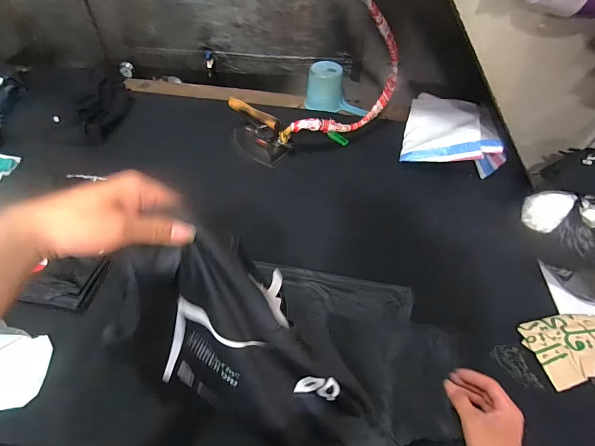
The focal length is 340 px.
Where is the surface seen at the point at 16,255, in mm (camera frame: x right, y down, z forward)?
(-220, 25, 267)

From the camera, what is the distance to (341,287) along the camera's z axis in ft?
2.43

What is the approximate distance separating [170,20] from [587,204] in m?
1.57

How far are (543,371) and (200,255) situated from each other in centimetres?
67.6

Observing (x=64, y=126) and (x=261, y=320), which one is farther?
(x=64, y=126)

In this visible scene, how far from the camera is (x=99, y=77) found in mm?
1125

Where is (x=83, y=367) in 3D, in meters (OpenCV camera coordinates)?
(-0.406, 0.275, 0.649)

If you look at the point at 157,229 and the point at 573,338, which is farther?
the point at 573,338

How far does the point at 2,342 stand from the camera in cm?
63.3

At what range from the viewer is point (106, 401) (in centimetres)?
63.2

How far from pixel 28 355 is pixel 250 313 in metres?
0.51

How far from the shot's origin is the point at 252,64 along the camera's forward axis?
1.53m

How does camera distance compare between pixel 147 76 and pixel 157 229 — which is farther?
pixel 147 76

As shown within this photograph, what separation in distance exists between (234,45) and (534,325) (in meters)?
1.44

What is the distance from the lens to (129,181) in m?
0.31

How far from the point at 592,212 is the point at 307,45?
1.26 meters

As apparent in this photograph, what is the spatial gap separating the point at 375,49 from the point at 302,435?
1437 millimetres

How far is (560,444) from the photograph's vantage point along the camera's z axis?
0.59 metres

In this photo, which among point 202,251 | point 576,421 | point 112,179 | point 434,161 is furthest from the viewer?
point 434,161

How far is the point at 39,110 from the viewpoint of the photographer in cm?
97.1

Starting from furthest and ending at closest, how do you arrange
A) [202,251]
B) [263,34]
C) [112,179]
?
[263,34] > [202,251] > [112,179]

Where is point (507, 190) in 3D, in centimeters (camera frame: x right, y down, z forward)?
(54.8, -8.5, 89.8)

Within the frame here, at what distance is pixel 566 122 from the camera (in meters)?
0.75
